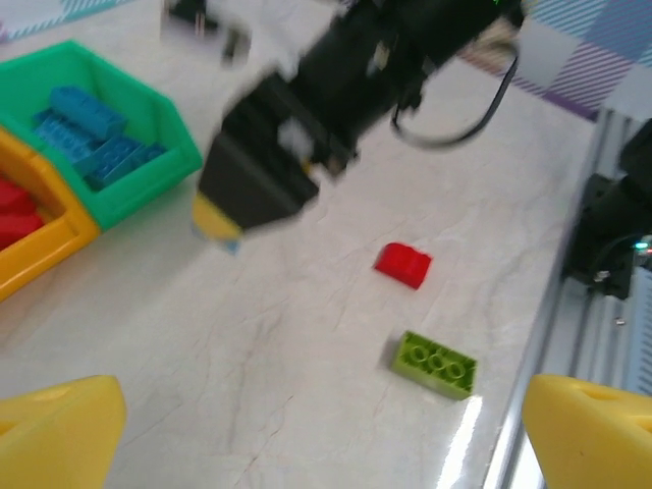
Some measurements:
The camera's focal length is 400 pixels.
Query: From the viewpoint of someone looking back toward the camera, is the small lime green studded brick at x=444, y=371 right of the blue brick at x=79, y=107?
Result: no
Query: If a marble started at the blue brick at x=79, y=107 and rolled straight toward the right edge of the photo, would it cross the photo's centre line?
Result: yes
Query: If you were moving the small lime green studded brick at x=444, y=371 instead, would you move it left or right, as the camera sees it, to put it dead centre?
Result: left
